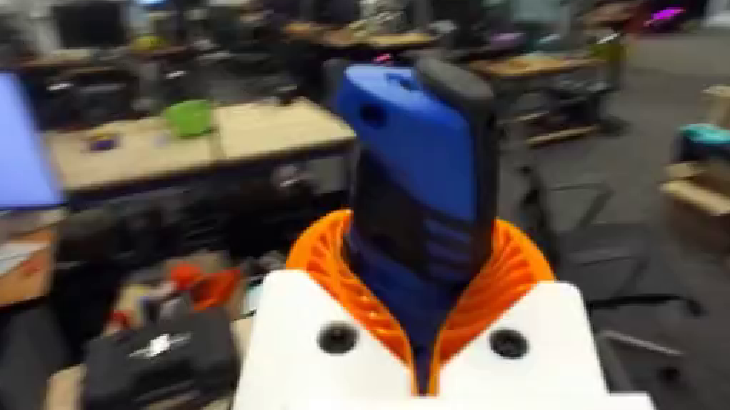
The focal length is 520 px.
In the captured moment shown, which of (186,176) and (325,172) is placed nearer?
(186,176)

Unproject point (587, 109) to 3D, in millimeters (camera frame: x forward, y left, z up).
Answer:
(4858, -2137, 920)

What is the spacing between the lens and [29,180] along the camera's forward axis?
4.737 ft

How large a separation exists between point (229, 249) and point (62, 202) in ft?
4.127

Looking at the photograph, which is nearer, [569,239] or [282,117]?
[569,239]

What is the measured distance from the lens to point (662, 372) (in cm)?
196.5

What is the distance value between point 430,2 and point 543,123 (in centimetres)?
164.9

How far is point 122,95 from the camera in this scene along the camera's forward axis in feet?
15.034

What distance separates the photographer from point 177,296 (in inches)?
48.05

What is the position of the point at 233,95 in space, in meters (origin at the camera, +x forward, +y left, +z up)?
(5.469, 1.336, 1.128)

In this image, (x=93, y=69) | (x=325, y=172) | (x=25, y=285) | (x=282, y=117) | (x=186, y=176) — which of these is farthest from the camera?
(x=93, y=69)

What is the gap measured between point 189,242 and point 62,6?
2.636 metres

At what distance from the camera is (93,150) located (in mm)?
2528

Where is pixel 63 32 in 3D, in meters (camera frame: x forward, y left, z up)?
(4.255, 2.338, 1.350)

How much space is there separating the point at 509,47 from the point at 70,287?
14.211 ft

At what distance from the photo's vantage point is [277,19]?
254.33 inches

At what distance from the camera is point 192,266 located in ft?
4.593

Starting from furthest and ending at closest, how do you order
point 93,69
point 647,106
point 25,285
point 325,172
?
point 647,106 > point 93,69 > point 325,172 > point 25,285

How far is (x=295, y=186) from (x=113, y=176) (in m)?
1.099

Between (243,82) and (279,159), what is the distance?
3.739m

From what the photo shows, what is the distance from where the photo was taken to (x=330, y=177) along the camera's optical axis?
4094 millimetres

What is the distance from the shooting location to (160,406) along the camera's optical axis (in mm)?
830

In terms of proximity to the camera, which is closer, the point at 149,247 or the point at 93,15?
the point at 149,247
